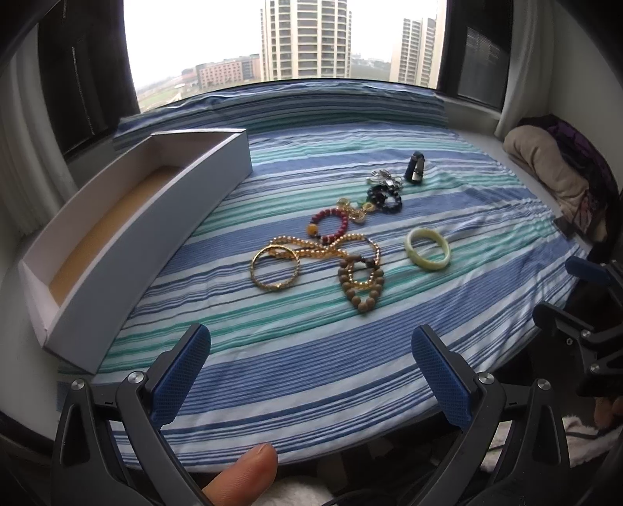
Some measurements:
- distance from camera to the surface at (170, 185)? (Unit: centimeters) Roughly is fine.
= 29
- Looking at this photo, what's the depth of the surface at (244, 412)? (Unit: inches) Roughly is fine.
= 8
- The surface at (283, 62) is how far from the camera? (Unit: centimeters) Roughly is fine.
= 65
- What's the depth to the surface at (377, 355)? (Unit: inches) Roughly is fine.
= 10
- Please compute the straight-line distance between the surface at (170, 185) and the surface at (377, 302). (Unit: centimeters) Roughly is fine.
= 33
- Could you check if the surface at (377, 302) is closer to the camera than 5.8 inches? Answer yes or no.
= no
